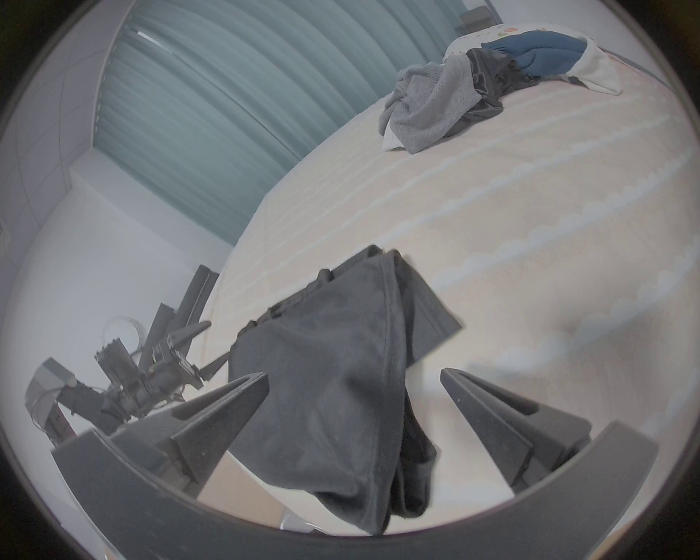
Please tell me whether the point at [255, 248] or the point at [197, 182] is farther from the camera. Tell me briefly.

The more distant is the point at [197, 182].

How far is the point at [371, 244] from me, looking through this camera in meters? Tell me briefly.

Close to 0.201 metres.

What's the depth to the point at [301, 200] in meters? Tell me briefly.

Estimated at 0.517 metres.

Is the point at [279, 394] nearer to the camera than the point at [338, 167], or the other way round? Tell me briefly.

The point at [279, 394], I think.

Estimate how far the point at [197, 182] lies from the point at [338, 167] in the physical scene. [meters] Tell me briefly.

Around 1.994 metres, point to point.

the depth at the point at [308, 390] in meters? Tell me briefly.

I'd say 0.158 metres.

